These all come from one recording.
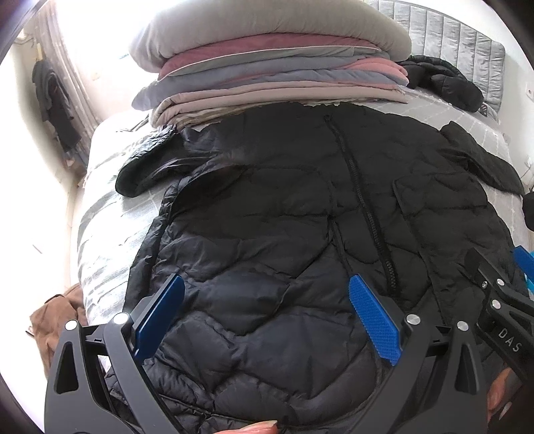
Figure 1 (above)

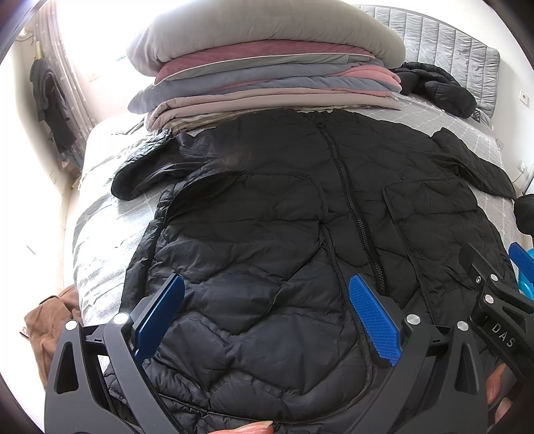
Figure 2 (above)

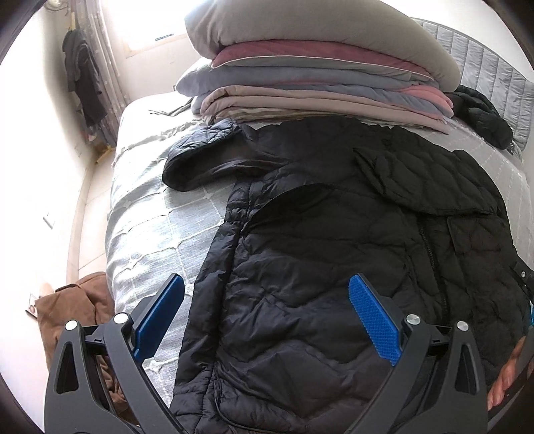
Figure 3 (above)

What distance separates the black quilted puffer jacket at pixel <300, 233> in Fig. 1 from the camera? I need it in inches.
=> Roughly 8.6 inches from the viewpoint.
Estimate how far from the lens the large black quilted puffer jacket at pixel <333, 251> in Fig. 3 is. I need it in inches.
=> Somewhere near 8.6 inches.
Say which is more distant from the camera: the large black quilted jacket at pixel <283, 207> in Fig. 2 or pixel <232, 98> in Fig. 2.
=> Pixel <232, 98> in Fig. 2, it's more distant.
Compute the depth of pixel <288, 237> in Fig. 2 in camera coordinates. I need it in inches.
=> Maybe 9.0 inches.
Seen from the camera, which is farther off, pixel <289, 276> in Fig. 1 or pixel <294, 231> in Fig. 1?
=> Pixel <294, 231> in Fig. 1, by depth.
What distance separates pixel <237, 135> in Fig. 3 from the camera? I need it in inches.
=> The camera is 14.5 inches from pixel <237, 135> in Fig. 3.
